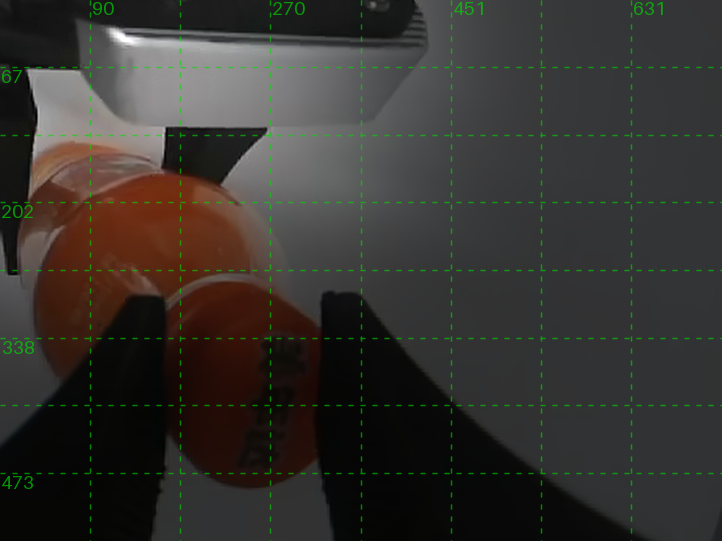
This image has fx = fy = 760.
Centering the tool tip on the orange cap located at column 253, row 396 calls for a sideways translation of 0.1cm right.
